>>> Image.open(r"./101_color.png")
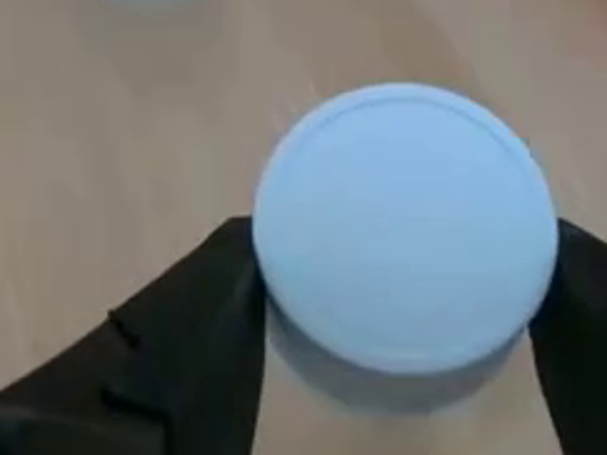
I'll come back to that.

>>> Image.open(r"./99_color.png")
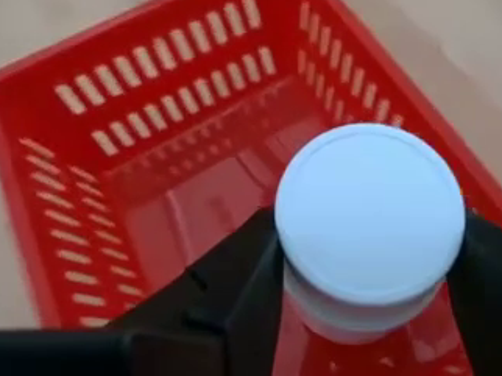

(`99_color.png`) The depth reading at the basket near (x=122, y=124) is 19 centimetres.
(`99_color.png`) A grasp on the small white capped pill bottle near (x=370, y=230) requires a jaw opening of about 3 centimetres.
